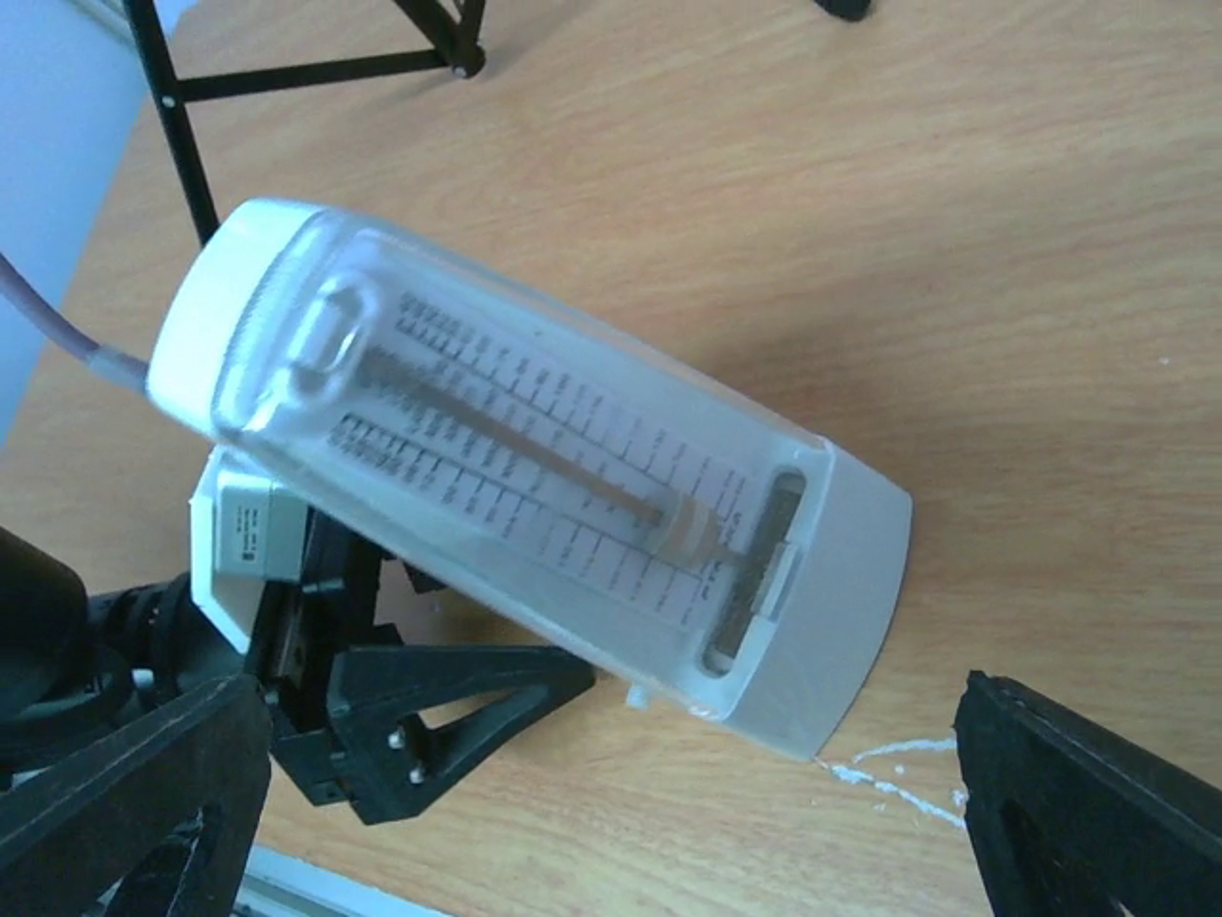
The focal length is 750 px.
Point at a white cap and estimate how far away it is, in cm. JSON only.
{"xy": [235, 258], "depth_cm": 12.5}
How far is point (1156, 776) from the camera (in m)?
0.07
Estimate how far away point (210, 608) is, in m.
0.22
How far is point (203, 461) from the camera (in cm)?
46.7
